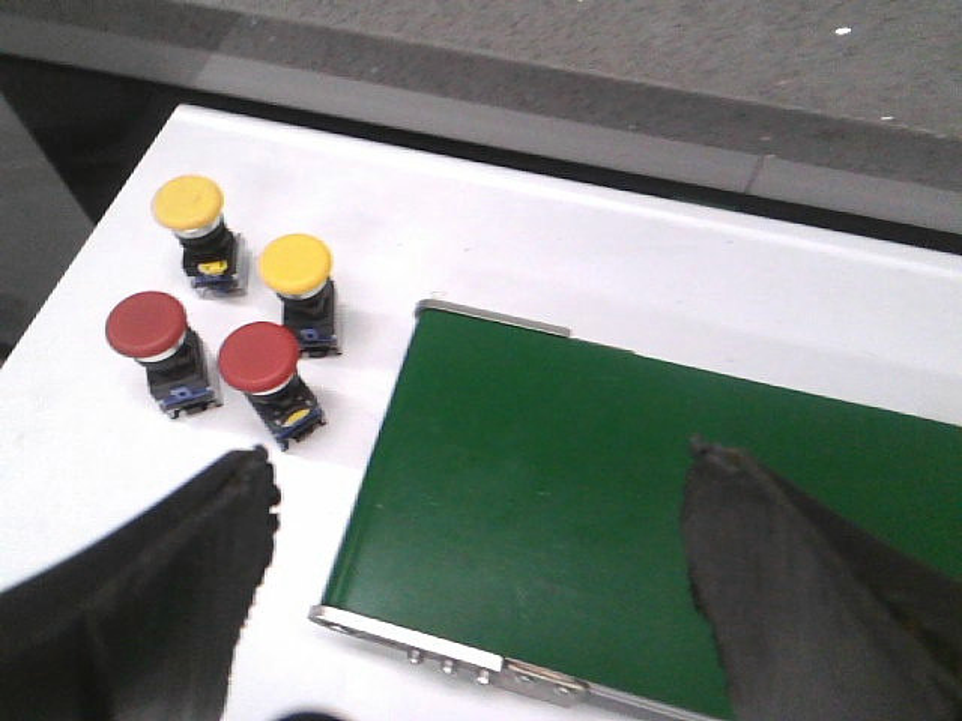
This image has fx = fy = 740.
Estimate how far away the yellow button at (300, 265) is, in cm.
38.0
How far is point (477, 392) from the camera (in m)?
0.349
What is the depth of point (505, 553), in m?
0.311
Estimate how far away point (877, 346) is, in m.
0.440
